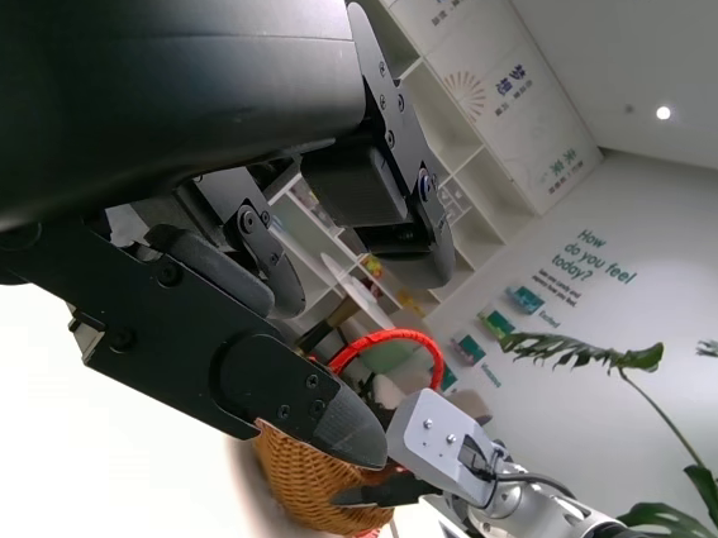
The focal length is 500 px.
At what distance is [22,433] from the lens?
33.8cm

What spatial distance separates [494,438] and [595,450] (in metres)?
0.598

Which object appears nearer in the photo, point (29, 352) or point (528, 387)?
point (29, 352)

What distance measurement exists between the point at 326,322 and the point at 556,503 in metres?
2.877

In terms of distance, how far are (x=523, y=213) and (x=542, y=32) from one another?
1.380 metres

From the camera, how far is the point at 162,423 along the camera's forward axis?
471 mm

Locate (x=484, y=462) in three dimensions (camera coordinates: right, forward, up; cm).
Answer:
(9.5, 37.8, -14.6)

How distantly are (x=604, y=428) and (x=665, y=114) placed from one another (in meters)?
1.917

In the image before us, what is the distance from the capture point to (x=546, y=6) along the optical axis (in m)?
3.155

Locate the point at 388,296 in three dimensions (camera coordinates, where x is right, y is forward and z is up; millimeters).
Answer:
(239, 4133, -229)

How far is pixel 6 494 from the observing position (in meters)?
0.299

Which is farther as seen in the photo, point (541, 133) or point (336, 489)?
point (541, 133)

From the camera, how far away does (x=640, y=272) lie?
3.032m

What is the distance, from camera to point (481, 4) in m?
3.423

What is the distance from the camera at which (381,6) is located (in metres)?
3.345

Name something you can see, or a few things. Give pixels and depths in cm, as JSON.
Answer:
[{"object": "basket", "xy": [308, 474], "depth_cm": 46.3}]

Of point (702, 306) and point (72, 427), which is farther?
point (702, 306)

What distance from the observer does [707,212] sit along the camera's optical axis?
117.01 inches
